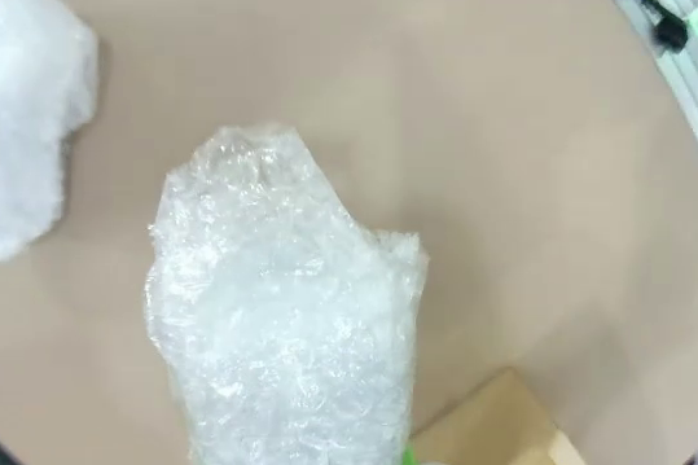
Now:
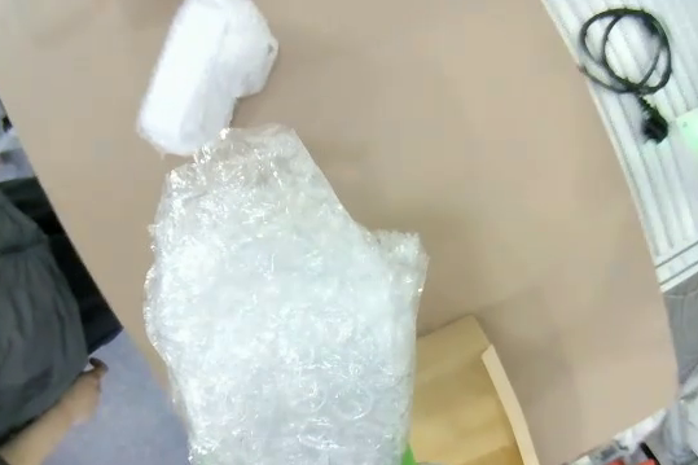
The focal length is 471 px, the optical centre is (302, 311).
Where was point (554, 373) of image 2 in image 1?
[629, 405]
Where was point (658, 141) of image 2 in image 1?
[678, 50]
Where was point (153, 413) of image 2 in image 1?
out of view
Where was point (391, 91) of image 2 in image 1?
[301, 53]
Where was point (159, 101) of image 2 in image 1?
out of view
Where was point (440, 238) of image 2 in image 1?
[440, 270]
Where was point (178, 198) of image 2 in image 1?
moved
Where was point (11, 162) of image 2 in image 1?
out of view
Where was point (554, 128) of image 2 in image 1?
[572, 54]
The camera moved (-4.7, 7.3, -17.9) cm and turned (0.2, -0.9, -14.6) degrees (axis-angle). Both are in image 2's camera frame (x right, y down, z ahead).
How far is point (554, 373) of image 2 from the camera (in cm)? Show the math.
Match in image 1: (629, 405)
Lens distortion: too large to triangulate
Estimated depth: about 49.8 cm
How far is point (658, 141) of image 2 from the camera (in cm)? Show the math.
Match in image 1: (678, 50)
Lens distortion: too large to triangulate
Estimated depth: about 48.1 cm
